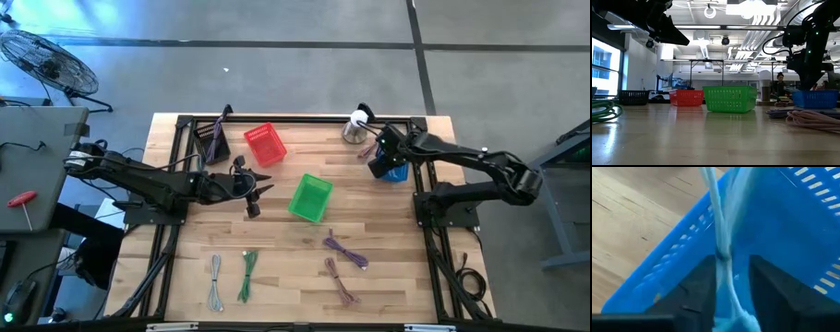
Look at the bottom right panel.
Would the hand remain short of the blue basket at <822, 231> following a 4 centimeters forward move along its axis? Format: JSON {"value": true}
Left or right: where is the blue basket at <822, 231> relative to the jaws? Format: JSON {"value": "right"}
